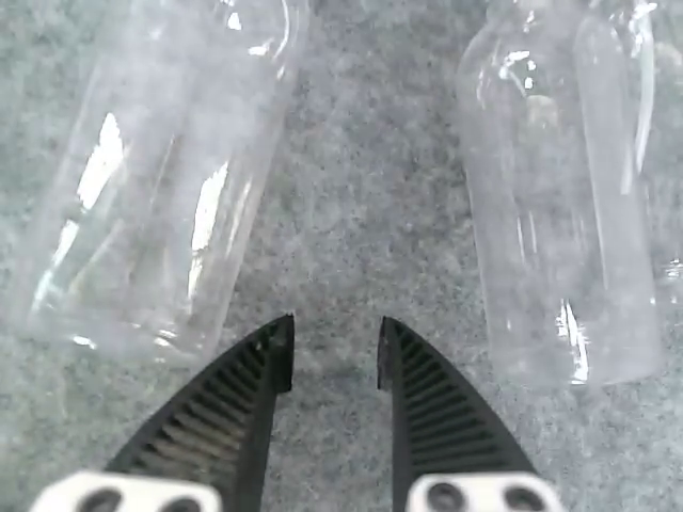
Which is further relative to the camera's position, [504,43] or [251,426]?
[504,43]

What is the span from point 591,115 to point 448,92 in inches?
1.96

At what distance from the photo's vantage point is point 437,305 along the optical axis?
0.144 metres

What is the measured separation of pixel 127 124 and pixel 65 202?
1.00 inches

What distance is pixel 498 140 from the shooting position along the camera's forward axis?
150mm

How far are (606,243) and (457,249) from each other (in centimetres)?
5.2

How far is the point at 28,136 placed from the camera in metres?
0.122

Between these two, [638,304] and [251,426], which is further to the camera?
[638,304]

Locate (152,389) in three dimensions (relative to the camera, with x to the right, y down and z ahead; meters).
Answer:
(-0.052, 0.035, 0.127)

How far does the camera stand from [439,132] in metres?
0.145

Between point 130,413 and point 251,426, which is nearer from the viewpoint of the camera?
point 251,426

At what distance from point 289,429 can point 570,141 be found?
124 millimetres

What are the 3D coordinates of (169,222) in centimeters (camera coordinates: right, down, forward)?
(-4.8, -0.9, 12.9)

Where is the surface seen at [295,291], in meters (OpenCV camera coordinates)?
(-0.016, 0.010, 0.135)

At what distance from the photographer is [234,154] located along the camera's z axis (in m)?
0.133

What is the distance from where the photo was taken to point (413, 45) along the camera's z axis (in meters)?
0.145

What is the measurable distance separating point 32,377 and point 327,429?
7.7 centimetres

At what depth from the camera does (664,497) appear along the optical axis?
0.526 feet

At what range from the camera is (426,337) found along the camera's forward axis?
143 mm

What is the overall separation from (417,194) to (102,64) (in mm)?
92

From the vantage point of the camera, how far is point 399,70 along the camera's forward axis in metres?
0.143
